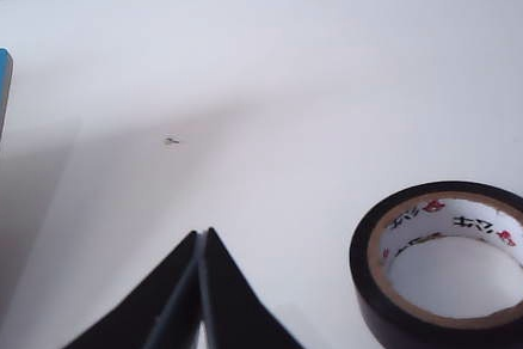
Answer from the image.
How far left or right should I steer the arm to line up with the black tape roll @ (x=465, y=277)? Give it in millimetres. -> Right by 82 millimetres
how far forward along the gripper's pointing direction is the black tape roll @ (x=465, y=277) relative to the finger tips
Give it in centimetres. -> 2.6 centimetres
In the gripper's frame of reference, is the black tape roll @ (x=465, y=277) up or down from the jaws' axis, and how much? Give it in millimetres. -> Down by 30 millimetres
